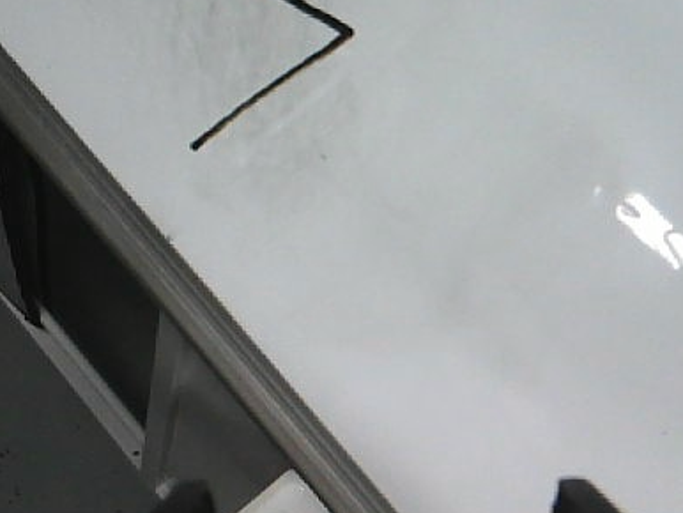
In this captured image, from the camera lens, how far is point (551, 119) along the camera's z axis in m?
0.269

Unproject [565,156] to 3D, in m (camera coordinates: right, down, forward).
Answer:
(0.070, -0.031, 0.268)

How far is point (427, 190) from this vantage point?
0.950 feet

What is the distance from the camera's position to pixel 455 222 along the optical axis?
0.286 metres

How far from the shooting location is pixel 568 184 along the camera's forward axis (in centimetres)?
26.8

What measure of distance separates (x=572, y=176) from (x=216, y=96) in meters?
0.134

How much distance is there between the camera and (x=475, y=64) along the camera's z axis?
27.9cm

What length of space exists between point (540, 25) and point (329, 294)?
11.4 centimetres

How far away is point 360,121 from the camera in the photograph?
0.299 meters

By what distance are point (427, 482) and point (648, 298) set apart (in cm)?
9.9

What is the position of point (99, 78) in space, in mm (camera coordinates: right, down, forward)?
(-92, -68, 346)

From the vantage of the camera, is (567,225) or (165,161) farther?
(165,161)

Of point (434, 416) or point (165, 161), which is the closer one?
point (434, 416)

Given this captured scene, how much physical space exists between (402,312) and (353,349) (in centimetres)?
2.4

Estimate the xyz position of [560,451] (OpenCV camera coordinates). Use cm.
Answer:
(7.1, 6.3, 27.4)

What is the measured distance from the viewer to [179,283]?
336 millimetres

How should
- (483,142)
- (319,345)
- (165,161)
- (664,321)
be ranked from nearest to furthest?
(664,321) < (483,142) < (319,345) < (165,161)

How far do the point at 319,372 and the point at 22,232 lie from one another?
0.367 meters

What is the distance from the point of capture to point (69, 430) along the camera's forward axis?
43.82 inches

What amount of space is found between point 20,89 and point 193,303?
113 mm

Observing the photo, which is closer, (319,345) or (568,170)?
(568,170)

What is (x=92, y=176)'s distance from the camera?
350 millimetres

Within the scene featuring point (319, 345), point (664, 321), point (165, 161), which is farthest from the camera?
point (165, 161)
